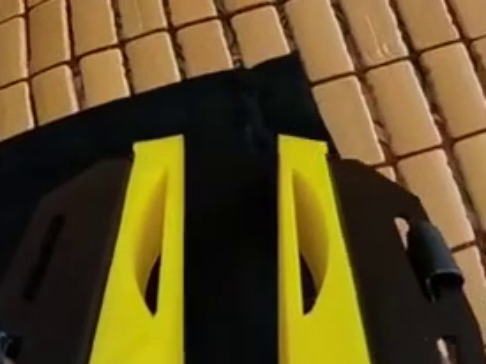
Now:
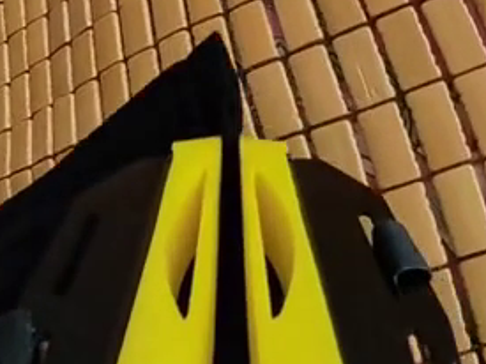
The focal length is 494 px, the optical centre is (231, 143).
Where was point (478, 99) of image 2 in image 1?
out of view
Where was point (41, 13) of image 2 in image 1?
out of view
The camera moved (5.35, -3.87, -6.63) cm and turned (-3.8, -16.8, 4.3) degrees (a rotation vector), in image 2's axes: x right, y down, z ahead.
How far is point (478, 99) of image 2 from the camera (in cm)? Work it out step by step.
Same point in image 1: out of view, so can't triangulate
Estimated depth: about 23.2 cm
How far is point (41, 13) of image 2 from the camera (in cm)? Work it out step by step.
Same point in image 1: out of view, so can't triangulate
Estimated depth: about 40.8 cm
